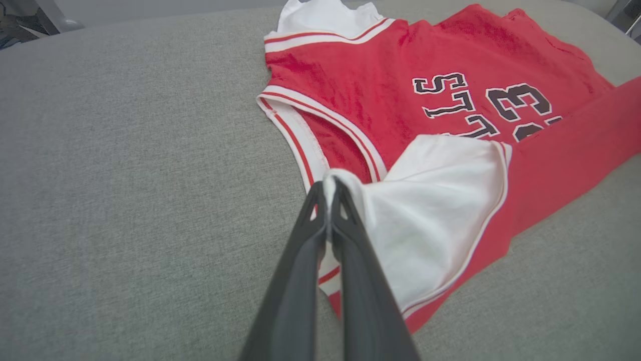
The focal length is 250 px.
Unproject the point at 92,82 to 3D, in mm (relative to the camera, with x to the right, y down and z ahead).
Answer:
(-213, -83, 221)

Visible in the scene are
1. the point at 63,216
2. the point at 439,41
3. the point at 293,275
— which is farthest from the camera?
the point at 439,41

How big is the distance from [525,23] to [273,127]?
406 millimetres

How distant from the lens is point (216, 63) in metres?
0.243

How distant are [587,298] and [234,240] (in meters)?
0.272

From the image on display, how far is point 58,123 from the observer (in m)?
0.196

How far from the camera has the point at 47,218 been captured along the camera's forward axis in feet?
0.519

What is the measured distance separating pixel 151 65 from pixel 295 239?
258mm

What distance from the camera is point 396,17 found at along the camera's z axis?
326 millimetres

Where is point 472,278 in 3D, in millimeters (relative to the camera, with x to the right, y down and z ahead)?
(109, 76, 172)

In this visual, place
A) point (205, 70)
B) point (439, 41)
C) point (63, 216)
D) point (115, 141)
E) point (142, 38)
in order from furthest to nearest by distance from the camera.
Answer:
1. point (439, 41)
2. point (142, 38)
3. point (205, 70)
4. point (115, 141)
5. point (63, 216)

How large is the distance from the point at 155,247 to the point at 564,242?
310 millimetres

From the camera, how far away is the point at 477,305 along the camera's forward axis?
0.543ft

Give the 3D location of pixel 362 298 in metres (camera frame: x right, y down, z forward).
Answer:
(0.011, 0.032, 0.060)

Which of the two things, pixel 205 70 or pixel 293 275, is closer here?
pixel 293 275

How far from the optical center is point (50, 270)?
0.144m

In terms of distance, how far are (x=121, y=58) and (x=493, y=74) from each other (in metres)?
0.399

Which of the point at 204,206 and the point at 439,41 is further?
the point at 439,41

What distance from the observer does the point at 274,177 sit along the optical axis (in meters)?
0.187

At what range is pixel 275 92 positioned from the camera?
0.213 meters

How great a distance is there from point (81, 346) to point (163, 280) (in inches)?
2.15

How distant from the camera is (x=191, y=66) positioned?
0.780 feet

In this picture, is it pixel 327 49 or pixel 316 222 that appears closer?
pixel 316 222
